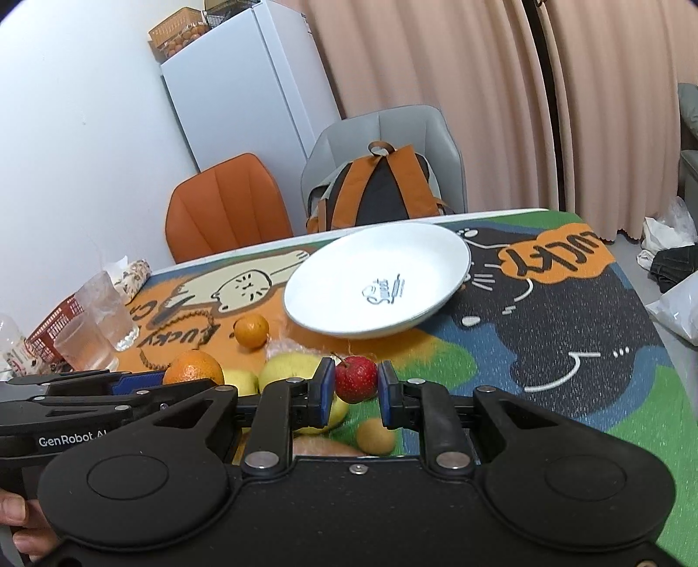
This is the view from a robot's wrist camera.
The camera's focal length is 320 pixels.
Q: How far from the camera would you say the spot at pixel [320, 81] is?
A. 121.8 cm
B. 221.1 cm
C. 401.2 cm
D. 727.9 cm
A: A. 121.8 cm
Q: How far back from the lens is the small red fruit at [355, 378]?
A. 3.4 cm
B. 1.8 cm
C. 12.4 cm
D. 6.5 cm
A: C. 12.4 cm
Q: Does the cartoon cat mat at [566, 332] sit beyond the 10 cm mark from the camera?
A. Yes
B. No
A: A. Yes
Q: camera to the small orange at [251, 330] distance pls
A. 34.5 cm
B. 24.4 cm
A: A. 34.5 cm
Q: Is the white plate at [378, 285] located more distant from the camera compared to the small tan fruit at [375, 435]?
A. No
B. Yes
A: B. Yes
